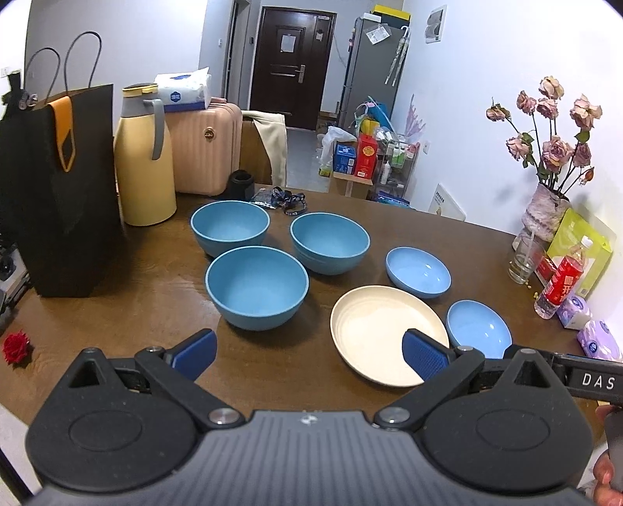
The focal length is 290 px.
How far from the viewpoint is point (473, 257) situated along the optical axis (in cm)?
69.2

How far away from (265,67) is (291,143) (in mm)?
1617

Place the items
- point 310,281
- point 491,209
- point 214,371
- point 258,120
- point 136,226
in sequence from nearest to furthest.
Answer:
point 214,371 < point 310,281 < point 136,226 < point 258,120 < point 491,209

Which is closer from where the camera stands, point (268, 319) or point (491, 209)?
point (268, 319)

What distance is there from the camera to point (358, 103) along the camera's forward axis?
2808mm

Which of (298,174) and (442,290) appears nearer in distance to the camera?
(442,290)

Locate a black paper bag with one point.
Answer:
[58,187]

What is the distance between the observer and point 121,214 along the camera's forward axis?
0.60 metres

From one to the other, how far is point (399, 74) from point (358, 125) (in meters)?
0.83

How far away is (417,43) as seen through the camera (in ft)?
6.71

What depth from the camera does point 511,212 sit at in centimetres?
94.6

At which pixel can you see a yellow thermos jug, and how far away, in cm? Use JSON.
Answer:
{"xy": [145, 156], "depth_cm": 49.5}

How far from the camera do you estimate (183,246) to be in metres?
0.55

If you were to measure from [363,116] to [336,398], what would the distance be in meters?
2.78

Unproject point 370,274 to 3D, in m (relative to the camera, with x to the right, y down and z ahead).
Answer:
(0.121, 0.026, 0.572)

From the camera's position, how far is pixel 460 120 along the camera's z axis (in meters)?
1.40

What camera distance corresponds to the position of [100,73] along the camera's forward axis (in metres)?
2.00

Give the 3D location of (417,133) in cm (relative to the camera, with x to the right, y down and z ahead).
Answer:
(86.4, -101.9, 205.2)

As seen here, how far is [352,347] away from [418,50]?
2.81 meters
